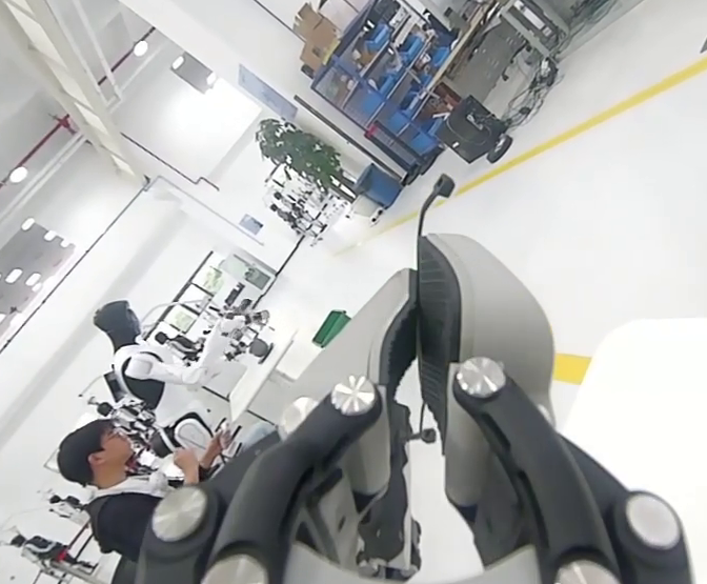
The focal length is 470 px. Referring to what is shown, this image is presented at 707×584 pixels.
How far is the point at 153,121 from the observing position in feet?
22.600

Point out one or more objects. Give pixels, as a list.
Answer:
- thin black zip tie [441, 189]

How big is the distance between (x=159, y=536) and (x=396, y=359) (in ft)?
0.165

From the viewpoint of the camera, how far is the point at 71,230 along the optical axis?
6811 mm

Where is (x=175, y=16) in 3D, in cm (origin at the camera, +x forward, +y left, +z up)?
(456.0, 164.2, 262.8)

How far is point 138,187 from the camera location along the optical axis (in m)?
7.104

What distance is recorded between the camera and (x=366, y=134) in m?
5.067

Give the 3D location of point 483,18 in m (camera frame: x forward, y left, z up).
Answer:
(3.635, -1.096, 2.279)

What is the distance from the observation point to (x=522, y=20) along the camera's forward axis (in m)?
3.709

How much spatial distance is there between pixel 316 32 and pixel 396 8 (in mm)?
808

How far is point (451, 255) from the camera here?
0.108 meters

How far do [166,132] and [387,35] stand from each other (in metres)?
3.861

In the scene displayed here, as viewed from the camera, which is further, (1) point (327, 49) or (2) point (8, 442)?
(2) point (8, 442)

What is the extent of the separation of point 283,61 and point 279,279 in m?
3.153

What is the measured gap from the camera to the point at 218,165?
6968mm

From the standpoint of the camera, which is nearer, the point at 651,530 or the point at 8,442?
the point at 651,530

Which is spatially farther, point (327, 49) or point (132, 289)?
point (132, 289)

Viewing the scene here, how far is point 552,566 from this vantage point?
0.060 m
